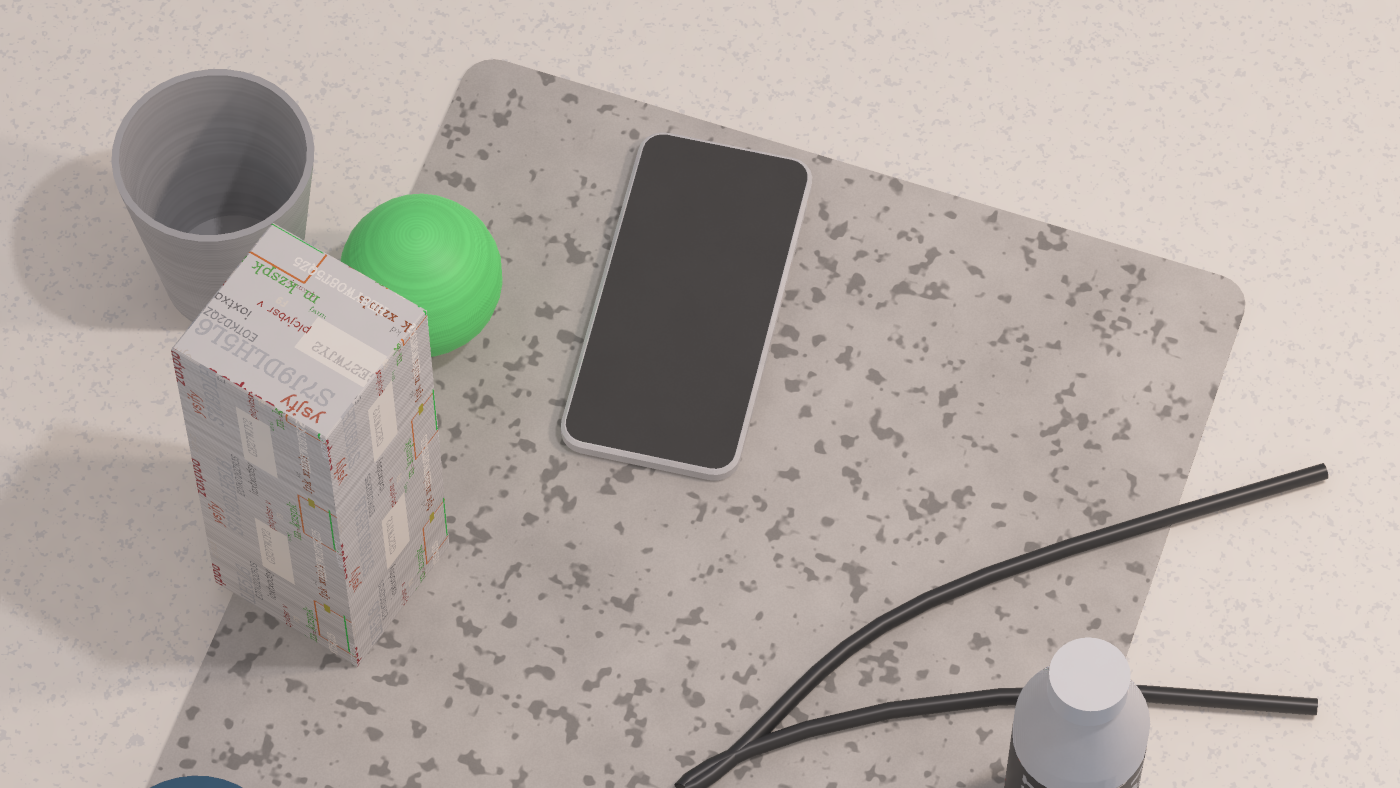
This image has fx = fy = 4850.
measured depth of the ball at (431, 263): 1.94 m.
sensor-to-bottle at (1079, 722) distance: 1.79 m.
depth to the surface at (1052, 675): 1.78 m.
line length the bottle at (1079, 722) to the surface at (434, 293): 0.33 m.
